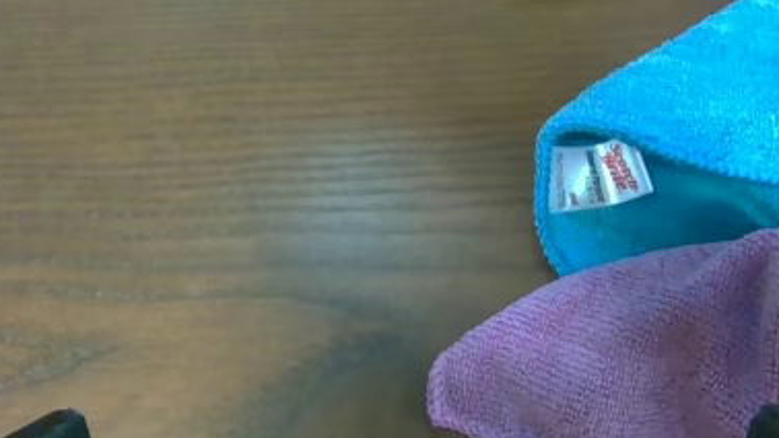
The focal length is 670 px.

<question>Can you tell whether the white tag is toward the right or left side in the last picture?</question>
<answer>Right.</answer>
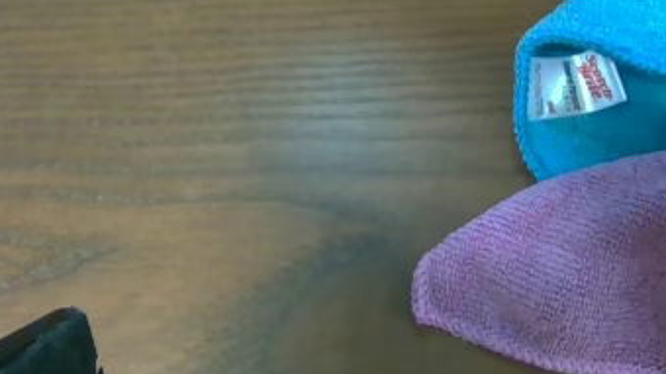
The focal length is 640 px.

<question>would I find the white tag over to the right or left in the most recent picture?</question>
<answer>Right.</answer>
